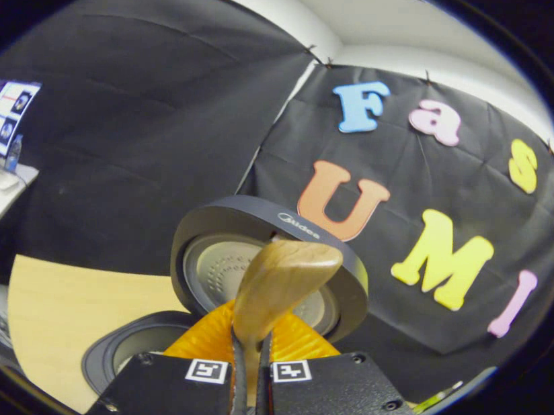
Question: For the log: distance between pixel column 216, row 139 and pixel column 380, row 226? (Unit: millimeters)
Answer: Approximately 776 millimeters.

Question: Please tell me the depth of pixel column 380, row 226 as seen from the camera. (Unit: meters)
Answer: Estimated at 0.705 meters.

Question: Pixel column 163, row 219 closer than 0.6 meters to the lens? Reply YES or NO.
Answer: NO

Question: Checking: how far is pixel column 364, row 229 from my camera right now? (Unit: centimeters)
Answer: 72.4 centimeters, roughly.

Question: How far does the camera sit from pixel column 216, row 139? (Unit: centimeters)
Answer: Close to 88.7 centimeters.

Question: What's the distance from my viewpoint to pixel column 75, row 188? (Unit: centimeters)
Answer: Its depth is about 66.2 centimeters.

